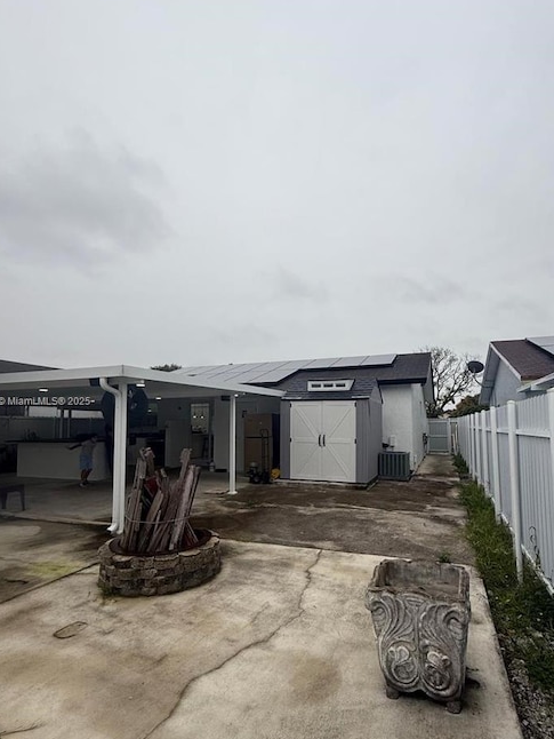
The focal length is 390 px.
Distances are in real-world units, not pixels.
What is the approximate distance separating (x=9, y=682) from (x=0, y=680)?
0.26 ft

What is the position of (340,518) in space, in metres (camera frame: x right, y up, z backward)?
(1.11, -2.57, -6.31)

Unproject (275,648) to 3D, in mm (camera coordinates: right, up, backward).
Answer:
(0, -1999, -2611)

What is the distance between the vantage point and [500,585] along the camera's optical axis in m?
3.55

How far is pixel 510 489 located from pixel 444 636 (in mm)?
3328

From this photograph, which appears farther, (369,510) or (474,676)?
(369,510)

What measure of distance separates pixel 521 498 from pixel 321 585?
90.9 inches

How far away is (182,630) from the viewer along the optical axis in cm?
291

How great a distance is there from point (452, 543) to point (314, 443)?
526cm

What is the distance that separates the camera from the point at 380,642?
2.05m

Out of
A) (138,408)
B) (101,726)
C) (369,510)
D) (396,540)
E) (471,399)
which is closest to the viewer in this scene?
(101,726)

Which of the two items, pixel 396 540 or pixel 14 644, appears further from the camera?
pixel 396 540

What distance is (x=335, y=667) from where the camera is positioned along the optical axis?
2.35 meters

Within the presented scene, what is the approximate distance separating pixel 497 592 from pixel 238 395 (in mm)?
7317

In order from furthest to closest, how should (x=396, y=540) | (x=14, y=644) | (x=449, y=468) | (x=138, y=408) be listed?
1. (x=449, y=468)
2. (x=138, y=408)
3. (x=396, y=540)
4. (x=14, y=644)

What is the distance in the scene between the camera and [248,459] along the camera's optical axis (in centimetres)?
1075

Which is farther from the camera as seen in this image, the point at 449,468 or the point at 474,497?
the point at 449,468

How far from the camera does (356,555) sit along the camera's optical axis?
14.8 ft

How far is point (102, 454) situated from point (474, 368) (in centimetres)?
1411

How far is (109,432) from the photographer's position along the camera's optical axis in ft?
40.1

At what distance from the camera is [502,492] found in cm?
518

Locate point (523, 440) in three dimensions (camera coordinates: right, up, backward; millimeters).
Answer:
(2557, -761, -3767)

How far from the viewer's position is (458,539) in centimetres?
504
